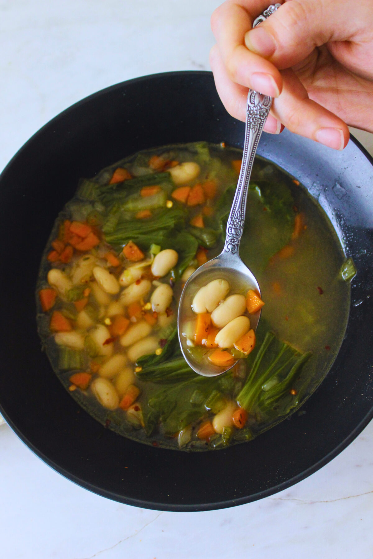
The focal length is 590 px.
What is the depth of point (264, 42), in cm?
22.2
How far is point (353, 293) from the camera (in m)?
0.279
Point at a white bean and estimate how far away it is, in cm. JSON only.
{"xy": [209, 296], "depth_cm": 25.9}
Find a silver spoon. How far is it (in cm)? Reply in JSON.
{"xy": [233, 227], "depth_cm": 26.1}
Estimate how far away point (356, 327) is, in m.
0.275
